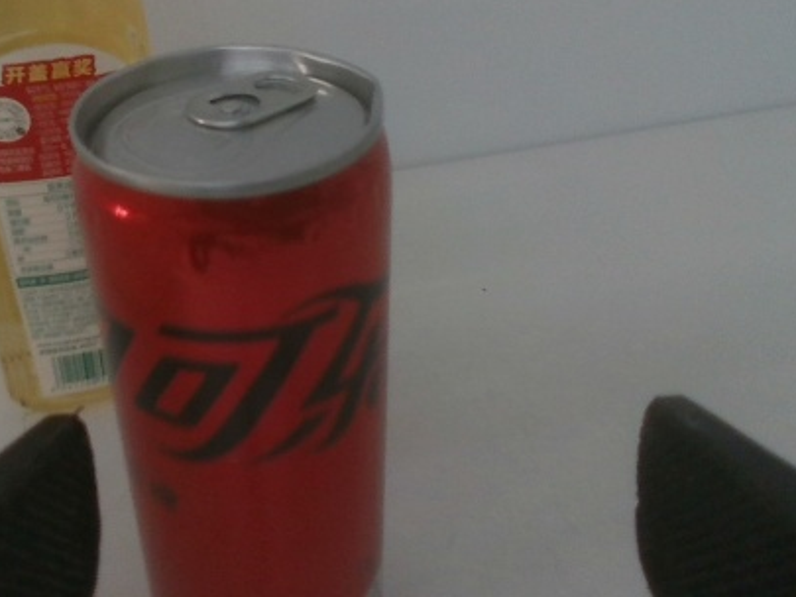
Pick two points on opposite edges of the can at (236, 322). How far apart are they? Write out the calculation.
Actual size ~ 5.5 cm
Endpoints: (105, 322), (388, 322)
Size in the image = 388 - 105 = 283 px
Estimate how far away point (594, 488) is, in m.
0.28
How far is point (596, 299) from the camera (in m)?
0.37
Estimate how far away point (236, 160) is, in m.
0.14
